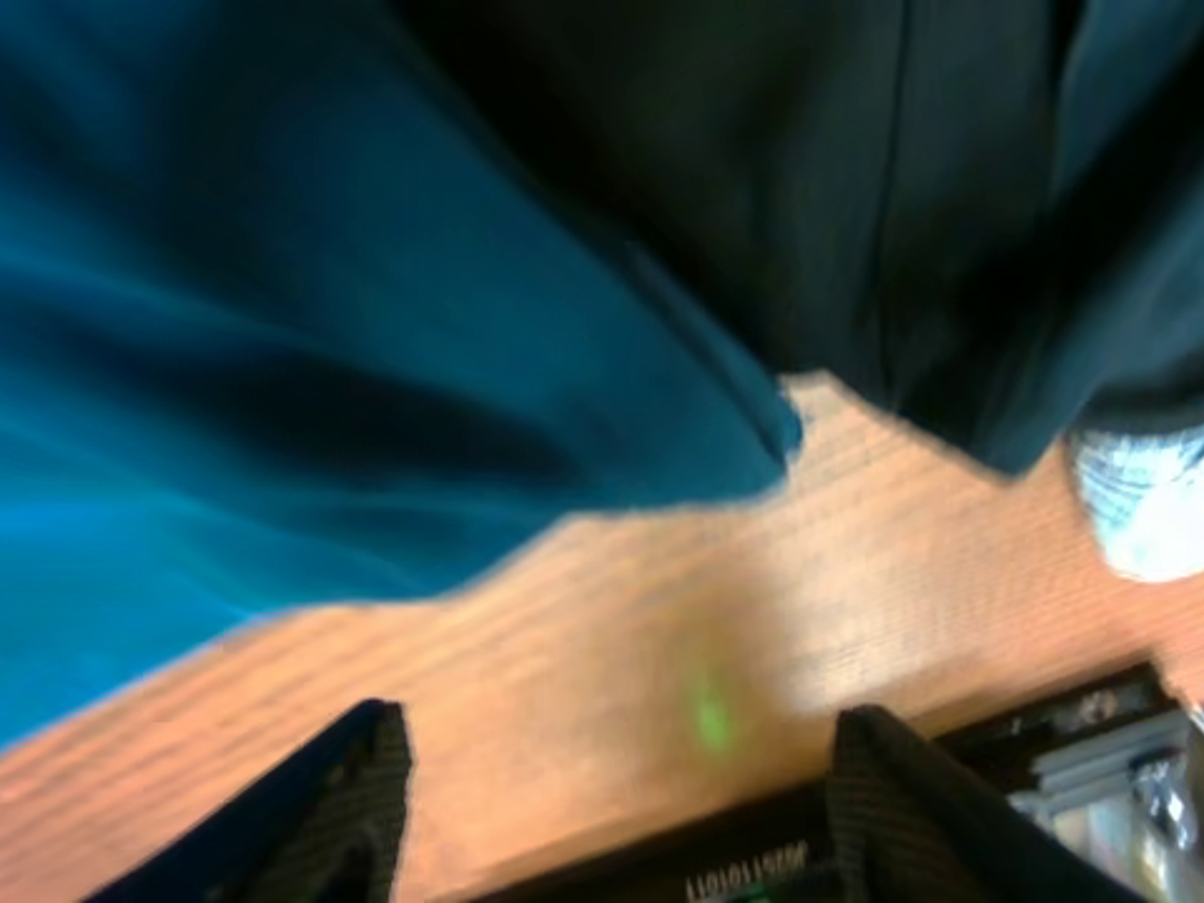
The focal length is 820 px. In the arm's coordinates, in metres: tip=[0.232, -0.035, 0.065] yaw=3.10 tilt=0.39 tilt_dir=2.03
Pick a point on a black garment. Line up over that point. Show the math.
Black garment: at (1052, 211)
Where the gripper would land: (548, 407)
Gap right in the picture: about 0.074 m
Gap up in the picture: about 0.034 m
Picture right, in the arm's axes = (cos(yaw), sin(yaw)) = (cos(3.10), sin(3.10)) = (-0.999, 0.042)
Picture up, in the arm's axes = (-sin(yaw), cos(yaw)) = (-0.042, -0.999)
Move = gap right * picture right + gap up * picture up = 0.074 * (-0.999, 0.042) + 0.034 * (-0.042, -0.999) = (-0.075, -0.031) m
New position = tip + move = (0.232, -0.035) + (-0.075, -0.031) = (0.157, -0.066) m
Length of the move = sqrt((-0.075)^2 + (-0.031)^2) = 0.081 m
Lined up before moving (within 0.02 m)? 0.081 >= 0.02, so no
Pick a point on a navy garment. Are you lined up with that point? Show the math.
Navy garment: at (242, 362)
Where the gripper would land: (548, 407)
Gap right in the picture: about -0.047 m
Gap up in the picture: about 0.010 m
Picture right, in the arm's axes = (cos(yaw), sin(yaw)) = (cos(3.10), sin(3.10)) = (-0.999, 0.042)
Picture up, in the arm's axes = (-sin(yaw), cos(yaw)) = (-0.042, -0.999)
Move = gap right * picture right + gap up * picture up = -0.047 * (-0.999, 0.042) + 0.010 * (-0.042, -0.999) = (0.047, -0.012) m
New position = tip + move = (0.232, -0.035) + (0.047, -0.012) = (0.279, -0.047) m
Length of the move = sqrt(0.047^2 + (-0.012)^2) = 0.049 m
Lined up (within 0.02 m)? 0.049 >= 0.02, so no
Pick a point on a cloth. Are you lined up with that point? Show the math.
Cloth: at (1190, 492)
Where the gripper would land: (548, 407)
Gap right in the picture: about 0.129 m
Gap up in the picture: about -0.032 m
Picture right, in the arm's axes = (cos(yaw), sin(yaw)) = (cos(3.10), sin(3.10)) = (-0.999, 0.042)
Picture up, in the arm's axes = (-sin(yaw), cos(yaw)) = (-0.042, -0.999)
Move = gap right * picture right + gap up * picture up = 0.129 * (-0.999, 0.042) + (-0.032) * (-0.042, -0.999) = (-0.128, 0.037) m
New position = tip + move = (0.232, -0.035) + (-0.128, 0.037) = (0.104, 0.002) m
Length of the move = sqrt((-0.128)^2 + 0.037^2) = 0.133 m
Lined up (within 0.02 m)? 0.133 >= 0.02, so no
